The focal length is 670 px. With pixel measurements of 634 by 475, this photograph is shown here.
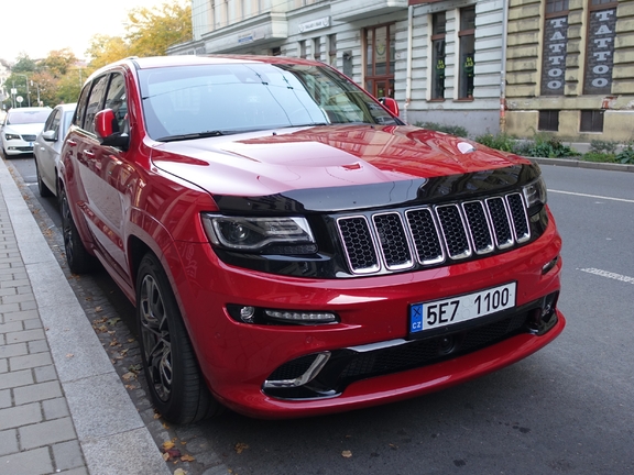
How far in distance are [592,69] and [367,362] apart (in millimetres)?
18955

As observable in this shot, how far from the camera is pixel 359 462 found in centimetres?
286

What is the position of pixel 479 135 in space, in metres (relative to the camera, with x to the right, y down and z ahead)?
(5.44, -3.42, 22.67)

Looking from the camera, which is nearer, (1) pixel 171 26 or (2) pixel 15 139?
(2) pixel 15 139

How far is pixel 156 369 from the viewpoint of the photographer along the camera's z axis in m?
3.33

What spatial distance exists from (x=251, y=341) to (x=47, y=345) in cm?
221

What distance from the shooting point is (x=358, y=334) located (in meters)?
2.61

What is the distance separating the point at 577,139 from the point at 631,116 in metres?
1.78

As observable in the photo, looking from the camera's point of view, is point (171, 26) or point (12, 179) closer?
point (12, 179)

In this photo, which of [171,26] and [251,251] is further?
[171,26]

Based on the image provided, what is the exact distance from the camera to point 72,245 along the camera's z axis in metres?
6.01

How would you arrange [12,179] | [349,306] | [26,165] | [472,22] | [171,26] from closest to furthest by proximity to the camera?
[349,306] → [12,179] → [26,165] → [472,22] → [171,26]

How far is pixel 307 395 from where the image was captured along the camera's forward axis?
8.94 ft

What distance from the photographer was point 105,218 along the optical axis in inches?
173

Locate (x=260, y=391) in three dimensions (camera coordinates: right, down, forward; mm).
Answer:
(-228, 622, 2702)

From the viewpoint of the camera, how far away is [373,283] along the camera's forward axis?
2623 mm

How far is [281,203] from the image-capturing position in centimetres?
263

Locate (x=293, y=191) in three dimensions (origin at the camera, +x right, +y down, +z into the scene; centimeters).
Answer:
(-9, -18, 266)

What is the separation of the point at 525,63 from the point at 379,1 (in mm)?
7415

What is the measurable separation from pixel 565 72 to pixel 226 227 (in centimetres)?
1948

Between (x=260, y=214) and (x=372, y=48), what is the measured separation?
28.0m

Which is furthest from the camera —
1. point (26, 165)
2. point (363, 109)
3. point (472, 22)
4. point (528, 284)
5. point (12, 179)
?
point (472, 22)

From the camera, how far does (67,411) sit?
3.35 meters
